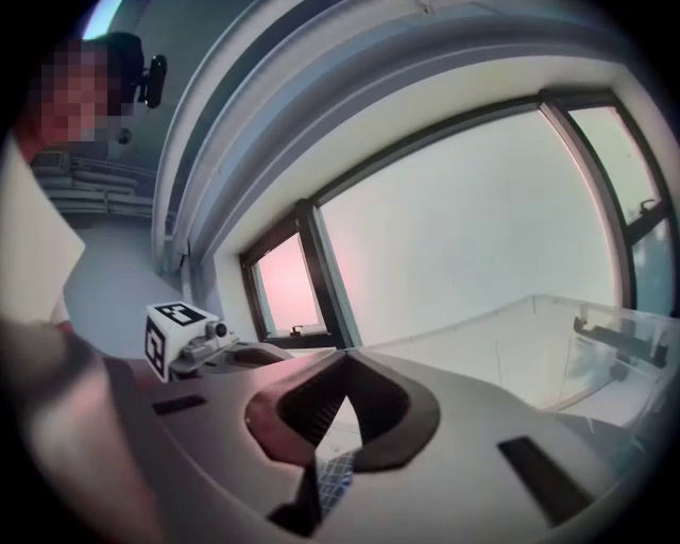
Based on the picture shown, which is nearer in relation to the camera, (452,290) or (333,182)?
(452,290)

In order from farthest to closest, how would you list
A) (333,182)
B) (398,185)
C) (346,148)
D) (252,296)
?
(252,296) → (333,182) → (398,185) → (346,148)

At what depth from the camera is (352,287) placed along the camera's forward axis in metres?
0.934

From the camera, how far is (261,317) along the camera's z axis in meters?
1.335

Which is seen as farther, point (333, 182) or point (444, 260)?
point (333, 182)

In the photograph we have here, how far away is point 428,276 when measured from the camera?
2.379ft

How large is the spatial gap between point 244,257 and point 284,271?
22.21 inches

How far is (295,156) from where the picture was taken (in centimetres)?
63.9

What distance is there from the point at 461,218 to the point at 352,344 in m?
0.878

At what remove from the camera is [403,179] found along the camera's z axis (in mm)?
748

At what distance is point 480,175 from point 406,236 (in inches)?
19.27

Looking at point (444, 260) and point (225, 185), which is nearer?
point (444, 260)

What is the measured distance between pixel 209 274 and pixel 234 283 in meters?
0.337

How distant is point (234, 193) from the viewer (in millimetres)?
954

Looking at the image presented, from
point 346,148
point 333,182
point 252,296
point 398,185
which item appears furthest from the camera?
point 252,296

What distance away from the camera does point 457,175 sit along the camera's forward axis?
0.615 m

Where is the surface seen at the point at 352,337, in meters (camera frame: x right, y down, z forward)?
(0.056, 0.388, 0.893)

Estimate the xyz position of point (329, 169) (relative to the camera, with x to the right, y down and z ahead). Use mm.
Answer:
(-68, -540, 768)

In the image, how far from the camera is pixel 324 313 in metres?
0.904

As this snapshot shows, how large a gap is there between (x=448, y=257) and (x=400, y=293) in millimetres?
299

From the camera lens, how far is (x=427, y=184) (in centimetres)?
69.2

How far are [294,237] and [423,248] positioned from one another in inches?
32.07

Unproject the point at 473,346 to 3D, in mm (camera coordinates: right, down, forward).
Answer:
(280, 163, 268)
